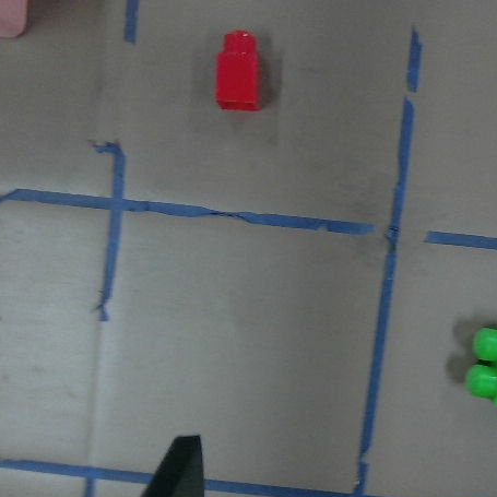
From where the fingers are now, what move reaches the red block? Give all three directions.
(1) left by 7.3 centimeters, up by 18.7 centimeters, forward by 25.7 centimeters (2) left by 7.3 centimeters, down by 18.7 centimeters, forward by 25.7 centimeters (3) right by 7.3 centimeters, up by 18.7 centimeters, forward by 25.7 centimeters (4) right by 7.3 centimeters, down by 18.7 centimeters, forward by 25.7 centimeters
1
